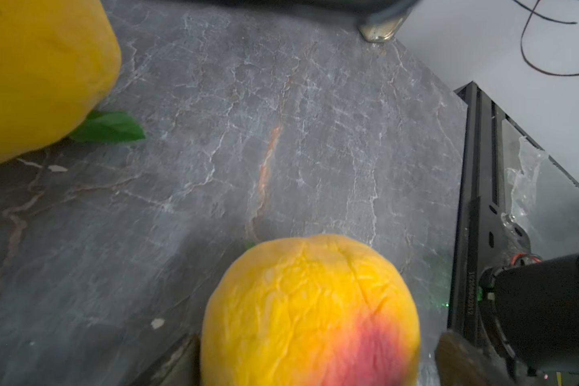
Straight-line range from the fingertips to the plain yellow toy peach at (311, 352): 2.4 cm.
